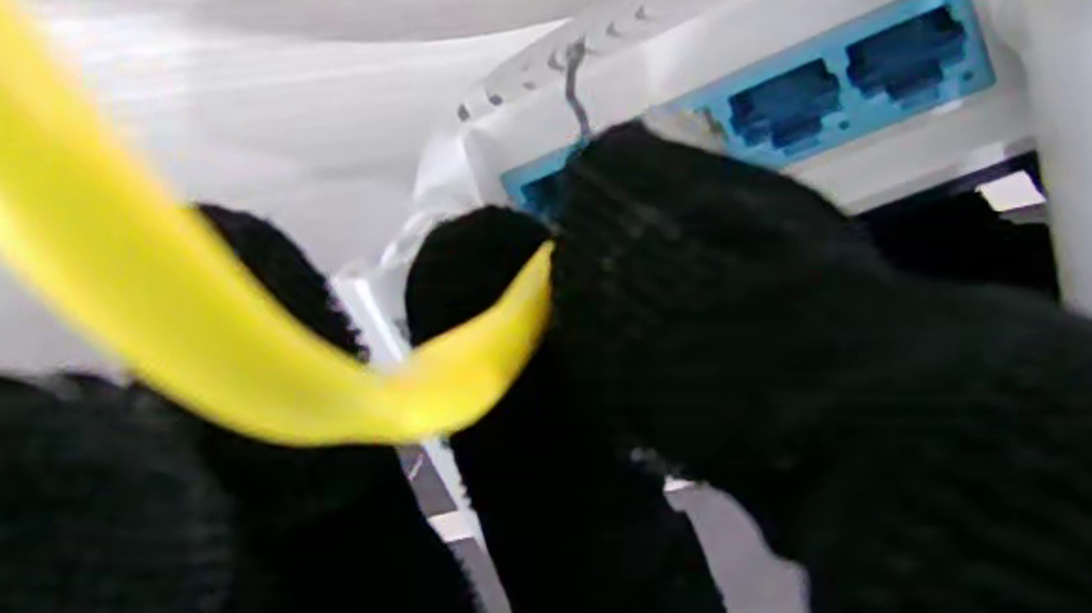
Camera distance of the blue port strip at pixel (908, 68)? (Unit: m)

Roughly 0.114 m from the viewpoint.

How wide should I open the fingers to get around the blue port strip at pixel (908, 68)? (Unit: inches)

About 0.5 in.

